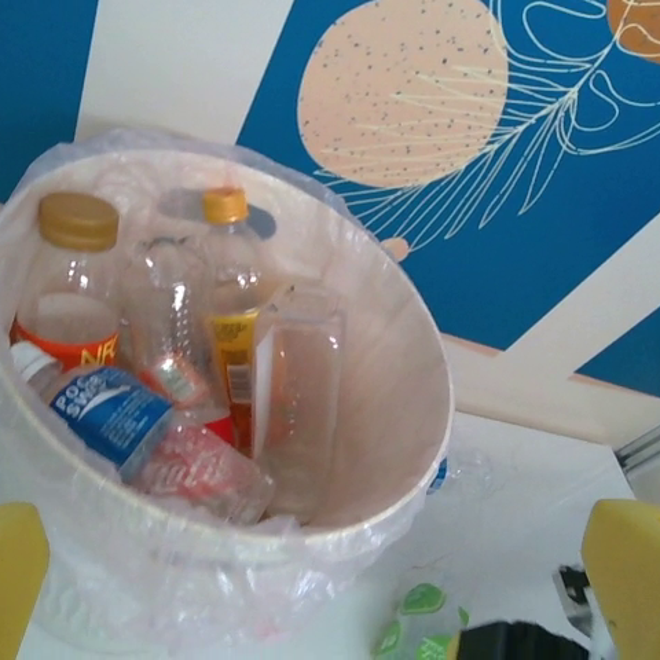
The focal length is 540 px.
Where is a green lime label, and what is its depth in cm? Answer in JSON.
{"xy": [424, 598], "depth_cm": 50.6}
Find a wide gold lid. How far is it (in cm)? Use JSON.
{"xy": [76, 220], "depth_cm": 28.3}
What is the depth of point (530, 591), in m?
0.631
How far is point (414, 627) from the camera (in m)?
0.485
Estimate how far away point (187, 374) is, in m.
0.379
